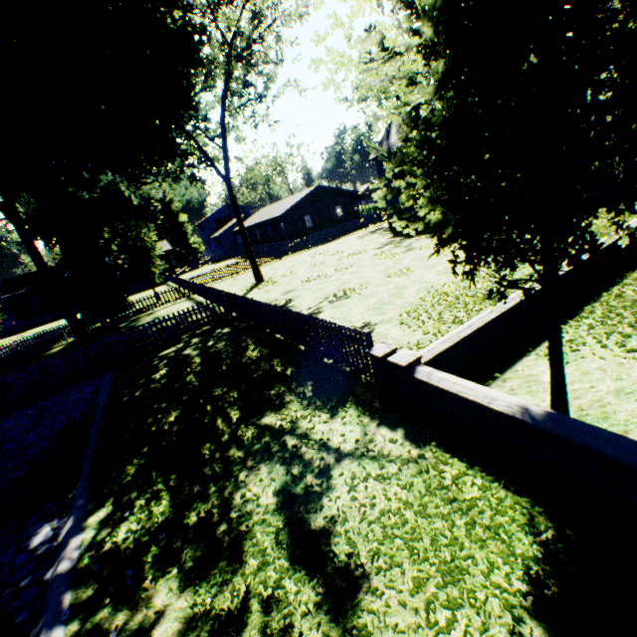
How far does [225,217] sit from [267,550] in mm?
71367

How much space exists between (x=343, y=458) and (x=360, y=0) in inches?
230

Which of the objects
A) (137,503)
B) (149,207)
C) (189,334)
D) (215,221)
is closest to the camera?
(137,503)

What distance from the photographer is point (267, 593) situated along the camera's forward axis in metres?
3.63

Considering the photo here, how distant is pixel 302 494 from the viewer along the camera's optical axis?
4.79 m

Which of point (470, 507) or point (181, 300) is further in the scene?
point (181, 300)

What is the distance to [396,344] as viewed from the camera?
8.45 metres

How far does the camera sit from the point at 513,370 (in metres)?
6.12

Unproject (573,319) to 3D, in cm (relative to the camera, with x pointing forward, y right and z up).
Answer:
(711, 570, -3)

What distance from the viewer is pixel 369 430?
5676 millimetres

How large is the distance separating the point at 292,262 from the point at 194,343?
693 inches

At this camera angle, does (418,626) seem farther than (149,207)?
No

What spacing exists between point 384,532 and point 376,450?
143 cm

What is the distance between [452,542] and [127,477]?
598 centimetres

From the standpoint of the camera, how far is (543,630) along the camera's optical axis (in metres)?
2.75

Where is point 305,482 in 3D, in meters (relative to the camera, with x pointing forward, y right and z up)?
(4.99, -0.21, -2.56)

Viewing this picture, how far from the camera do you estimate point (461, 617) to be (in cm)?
293

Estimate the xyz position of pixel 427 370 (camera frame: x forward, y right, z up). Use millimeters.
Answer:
(5391, 1845, -884)

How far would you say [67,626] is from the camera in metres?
3.91

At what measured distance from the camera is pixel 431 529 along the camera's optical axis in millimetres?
3734

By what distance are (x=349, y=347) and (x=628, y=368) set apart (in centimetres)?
490

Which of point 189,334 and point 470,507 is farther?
point 189,334

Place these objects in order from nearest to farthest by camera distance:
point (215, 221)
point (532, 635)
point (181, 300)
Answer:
1. point (532, 635)
2. point (181, 300)
3. point (215, 221)
